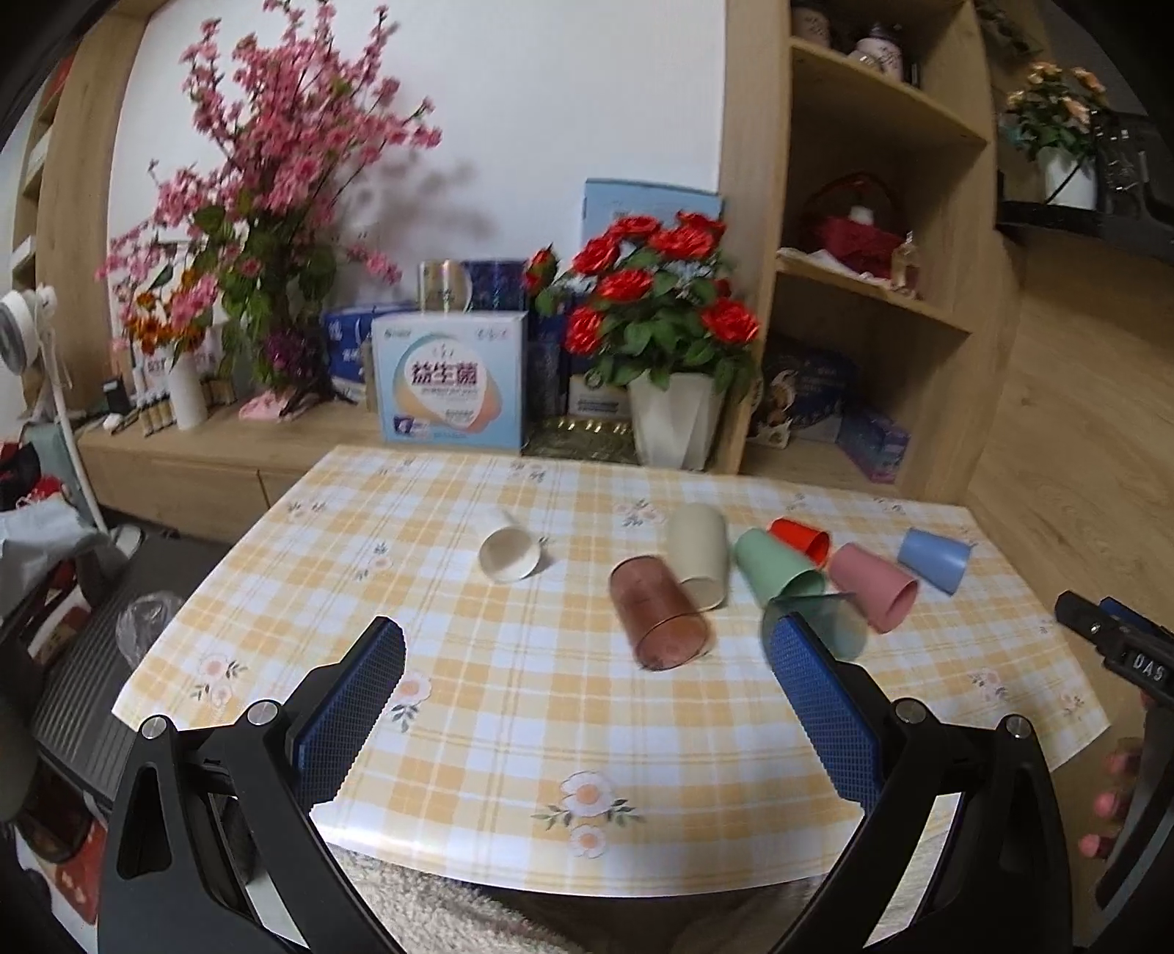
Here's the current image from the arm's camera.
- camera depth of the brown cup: 14.0 in
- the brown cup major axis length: 4.3 in
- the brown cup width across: 2.5 in
